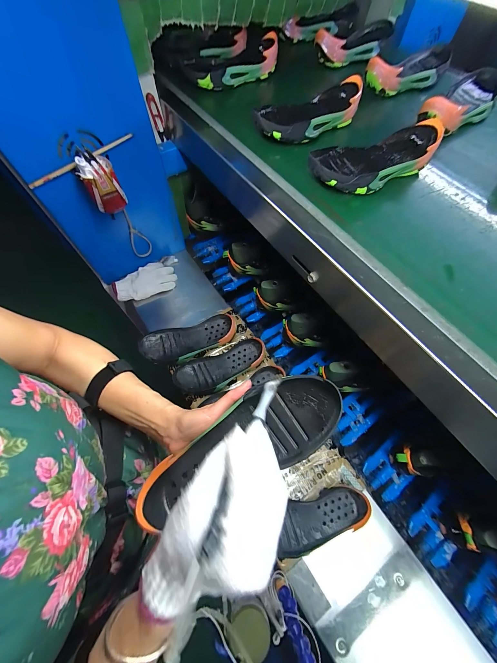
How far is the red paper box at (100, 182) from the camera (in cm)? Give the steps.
Opposite edges: (81, 150), (120, 211)
Actual size ≈ 15.4 cm
Size in pixels = √((120 − 81)² + (211 − 150)²) = 72 px
Focal length ≈ 250 px
Depth = focal length × actual size ÷ size in pixels = 250 × 15.4 ÷ 72 = 53.5 cm
